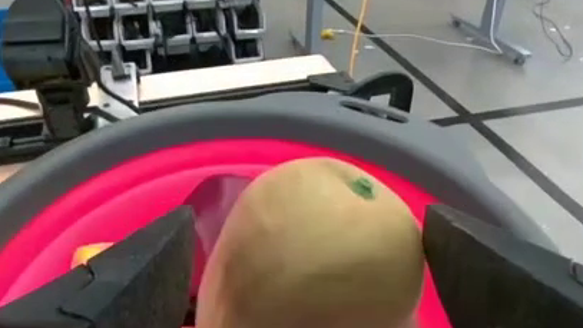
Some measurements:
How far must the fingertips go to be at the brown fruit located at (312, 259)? 1.2 centimetres
